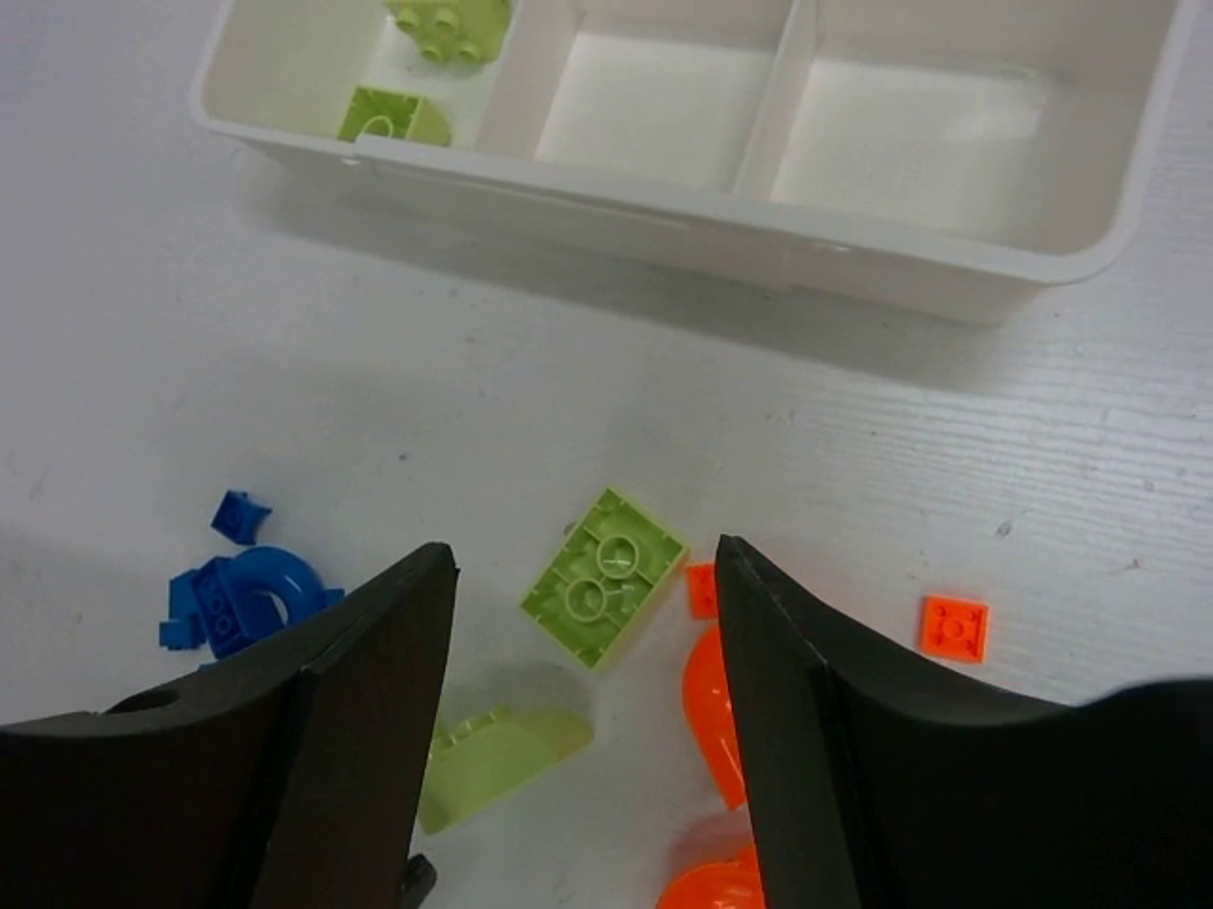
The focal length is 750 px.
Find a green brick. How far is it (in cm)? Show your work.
Location: (393, 114)
Opposite edges: (348, 114), (445, 118)
Size in the image = √((445 − 348)² + (118 − 114)²) = 97 px
True size ≈ 3.5 cm
Distance from the camera = focal length × true size / size in the image = 750 × 3.5 / 97 = 27.1 cm
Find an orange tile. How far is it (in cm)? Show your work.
Location: (954, 623)
Opposite edges: (951, 658), (957, 601)
Size in the image = √((957 − 951)² + (658 − 601)²) = 57 px
True size ≈ 1.6 cm
Distance from the camera = focal length × true size / size in the image = 750 × 1.6 / 57 = 21.1 cm
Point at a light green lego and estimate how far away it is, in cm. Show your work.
Location: (616, 559)
Opposite edges: (555, 637), (648, 517)
Size in the image = √((648 − 555)² + (637 − 517)²) = 152 px
True size ≈ 4.6 cm
Distance from the camera = focal length × true size / size in the image = 750 × 4.6 / 152 = 22.7 cm
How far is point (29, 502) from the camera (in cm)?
32.5
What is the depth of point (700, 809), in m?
0.224
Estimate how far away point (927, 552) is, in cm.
21.5
